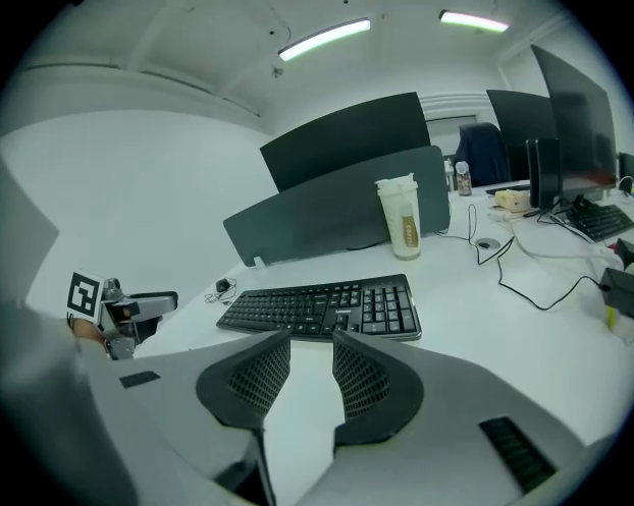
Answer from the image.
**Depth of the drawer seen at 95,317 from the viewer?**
I can't tell, because I don't see any drawer.

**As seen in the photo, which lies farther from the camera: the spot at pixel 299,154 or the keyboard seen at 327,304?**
the spot at pixel 299,154

